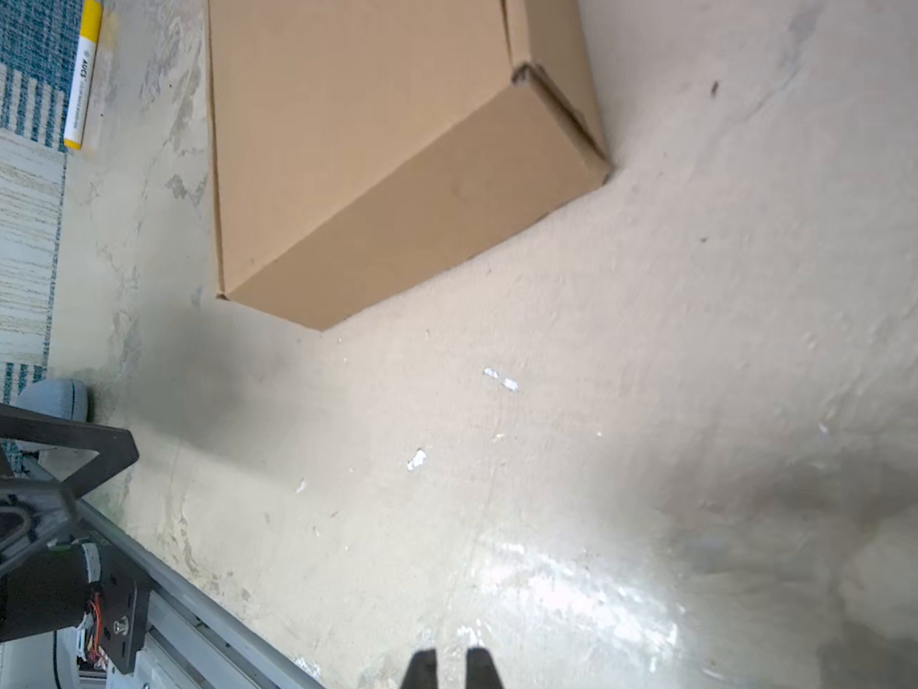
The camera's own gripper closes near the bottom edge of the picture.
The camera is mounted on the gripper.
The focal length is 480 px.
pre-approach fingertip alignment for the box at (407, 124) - 1.3cm left, 9.5cm up.
